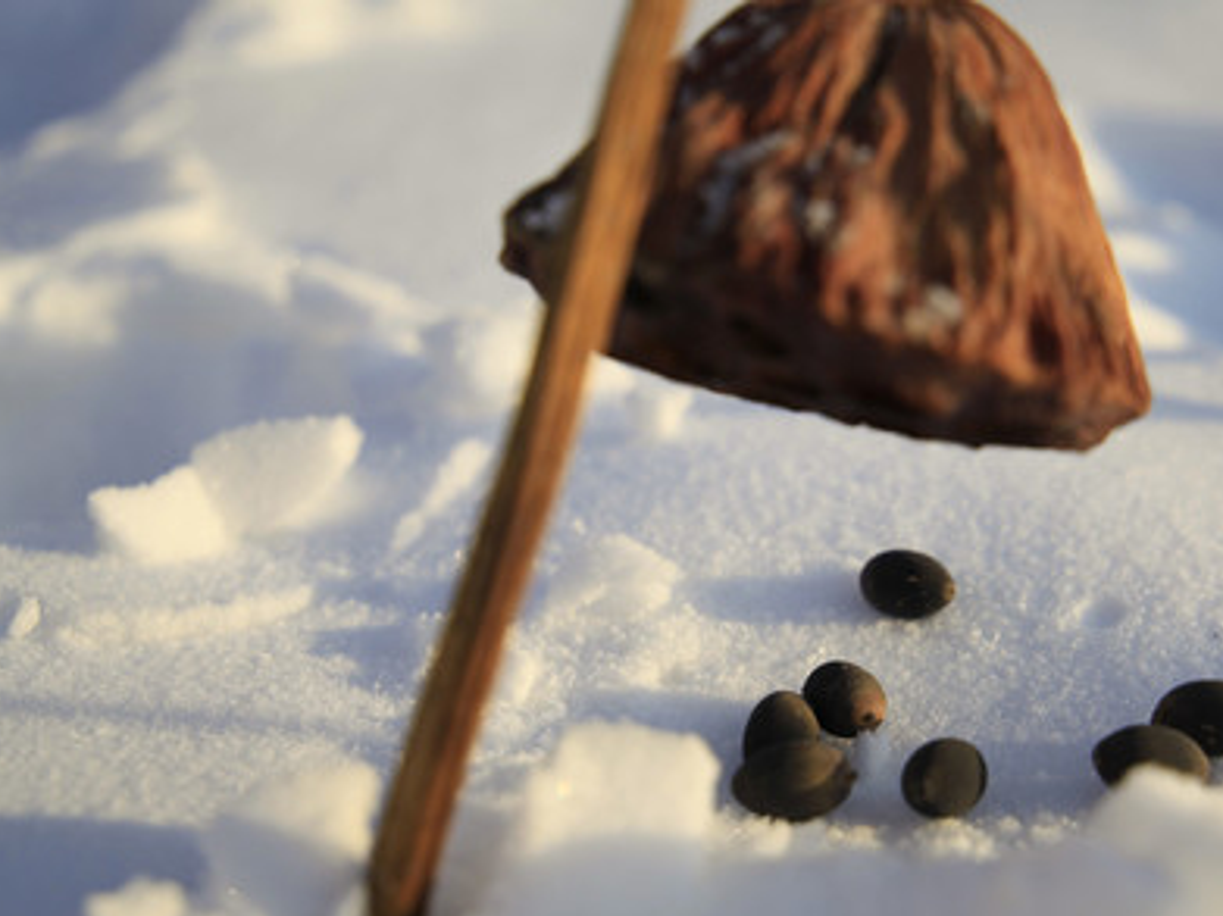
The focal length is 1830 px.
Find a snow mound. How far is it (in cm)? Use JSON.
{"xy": [229, 492], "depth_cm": 29.2}
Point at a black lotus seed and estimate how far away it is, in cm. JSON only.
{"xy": [792, 780], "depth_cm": 23.0}
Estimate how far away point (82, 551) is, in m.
0.285
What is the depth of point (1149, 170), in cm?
42.4
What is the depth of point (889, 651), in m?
0.265
